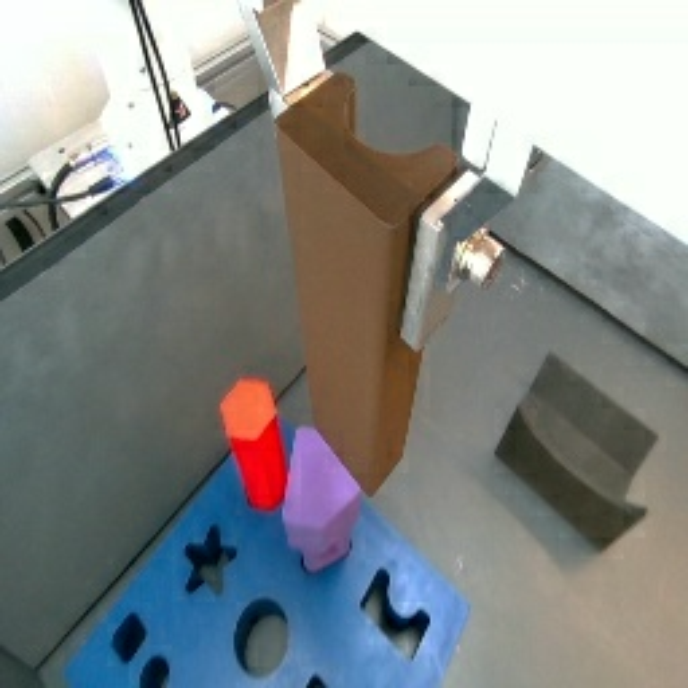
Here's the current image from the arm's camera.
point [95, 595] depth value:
383 millimetres
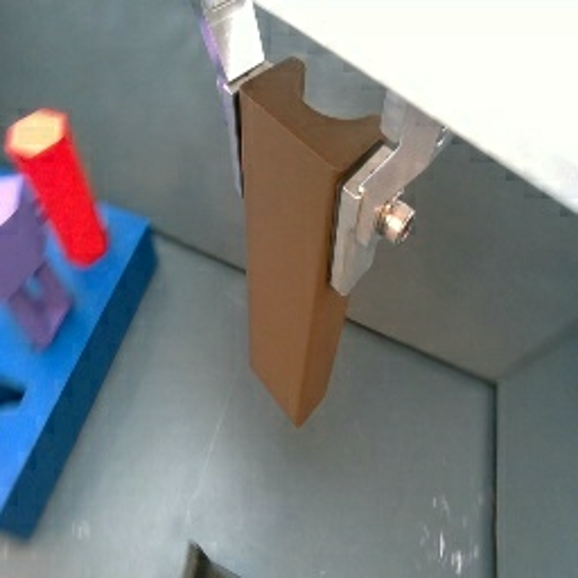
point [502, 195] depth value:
328 millimetres
